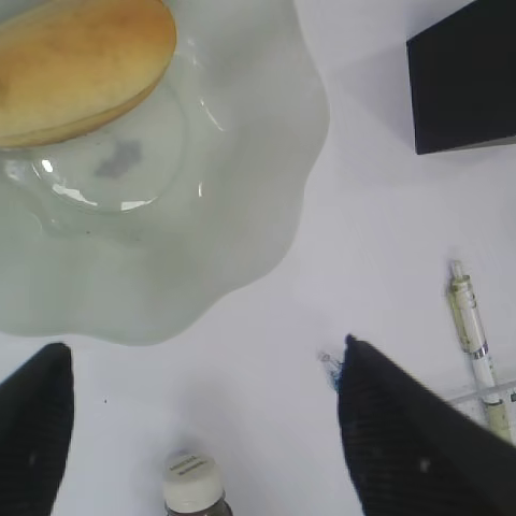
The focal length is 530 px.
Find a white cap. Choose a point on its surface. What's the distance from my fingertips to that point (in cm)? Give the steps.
Where the fingertips would meet: pixel (207, 379), depth ≈ 12.0 cm
White cap: pixel (192, 484), depth ≈ 27.7 cm
Ahead = object depth − fingertip depth = 27.7 − 12.0 = 15.7 cm
Right of the fingertips ≈ -0.5 cm
Down from the fingertips ≈ 9.6 cm
Distance = √(ahead² + right² + down²) = √(15.7² + (-0.5)² + 9.6²) = 18.4 cm
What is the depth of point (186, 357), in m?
0.316
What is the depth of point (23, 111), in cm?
23.6
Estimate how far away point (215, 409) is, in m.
0.320
